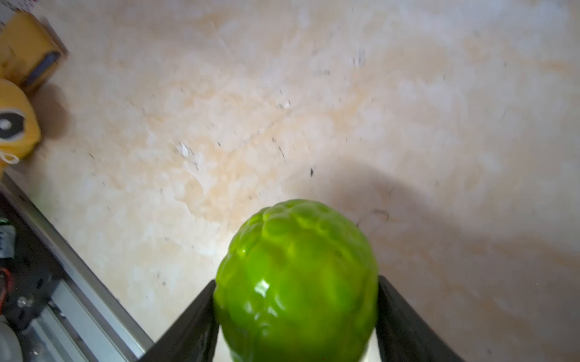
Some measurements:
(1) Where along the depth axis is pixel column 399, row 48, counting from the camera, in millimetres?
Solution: 189mm
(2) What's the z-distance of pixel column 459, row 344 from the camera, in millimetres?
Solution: 141mm
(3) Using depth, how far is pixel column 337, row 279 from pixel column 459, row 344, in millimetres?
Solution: 148mm
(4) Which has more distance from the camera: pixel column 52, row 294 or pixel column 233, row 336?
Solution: pixel column 52, row 294
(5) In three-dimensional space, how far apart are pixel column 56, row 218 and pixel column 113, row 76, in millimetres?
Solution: 180mm
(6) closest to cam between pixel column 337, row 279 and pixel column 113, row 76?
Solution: pixel column 337, row 279
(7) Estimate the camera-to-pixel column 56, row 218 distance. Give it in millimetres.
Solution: 245mm
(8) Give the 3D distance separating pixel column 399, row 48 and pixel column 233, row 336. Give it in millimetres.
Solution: 235mm
